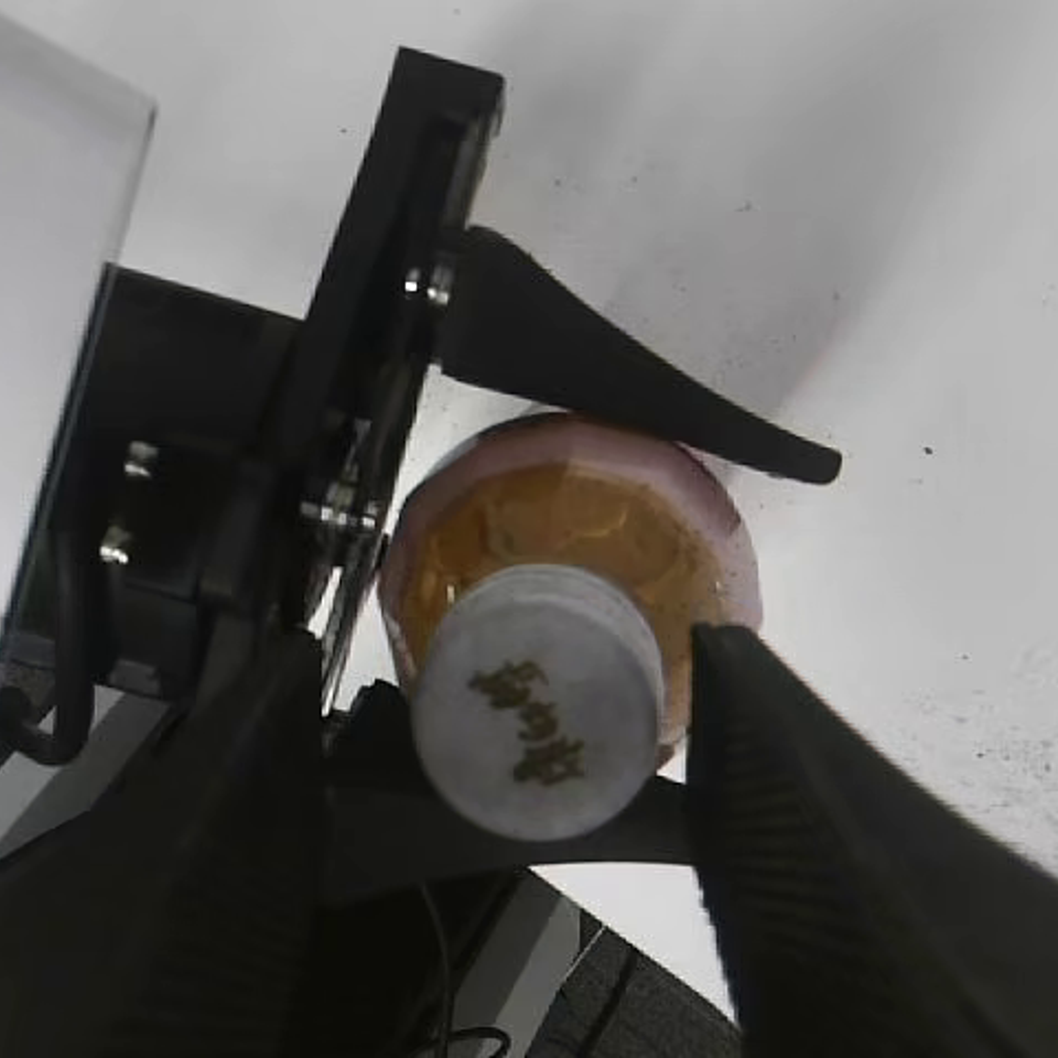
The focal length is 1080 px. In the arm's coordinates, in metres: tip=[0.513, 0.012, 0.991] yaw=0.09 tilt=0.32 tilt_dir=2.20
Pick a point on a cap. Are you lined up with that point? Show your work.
Cap: at (536, 728)
Going straight down, the gripper lands at: (508, 715)
Error right in the image ~ 0.004 m
Error up in the image ~ 0.001 m
Image right, in the arm's axes = (cos(yaw), sin(yaw)) = (cos(0.09), sin(0.09)) = (0.996, 0.090)
Image up, in the arm's axes = (-sin(yaw), cos(yaw)) = (-0.090, 0.996)
Move = error right * image right + error up * image up = 0.004 * (0.996, 0.090) + 0.001 * (-0.090, 0.996) = (0.004, 0.001) m
Goal = tip + move = (0.513, 0.012) + (0.004, 0.001) = (0.517, 0.013) m
Length of the move = sqrt(0.004**2 + 0.001**2) = 0.004 m
Lined up (within 0.02 m)? 0.004 < 0.02, so yes
